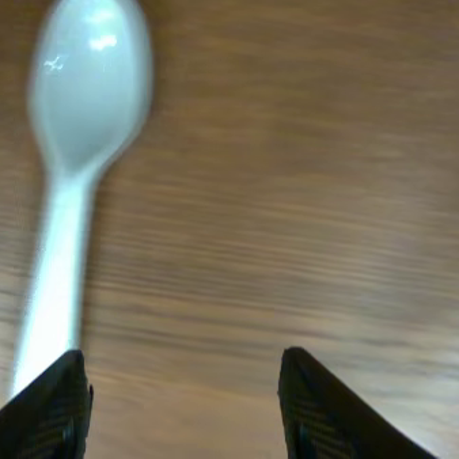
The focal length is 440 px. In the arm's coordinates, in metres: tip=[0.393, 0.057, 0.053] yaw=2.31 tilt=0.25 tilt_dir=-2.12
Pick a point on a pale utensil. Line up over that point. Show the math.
Pale utensil: at (93, 63)
Going straight down, the gripper lands at: (200, 274)
Offset right in the picture ~ -0.034 m
Offset up in the picture ~ 0.071 m
Picture right, in the arm's axes = (cos(yaw), sin(yaw)) = (cos(2.31), sin(2.31)) = (-0.674, 0.739)
Picture up, in the arm's axes = (-sin(yaw), cos(yaw)) = (-0.739, -0.674)
Move = offset right * picture right + offset up * picture up = -0.034 * (-0.674, 0.739) + 0.071 * (-0.739, -0.674) = (-0.030, -0.073) m
Target = tip + move = (0.393, 0.057) + (-0.030, -0.073) = (0.363, -0.016) m
Distance to move = sqrt((-0.030)**2 + (-0.073)**2) = 0.079 m
Lined up before the move (within 0.02 m)? 0.079 >= 0.02, so no
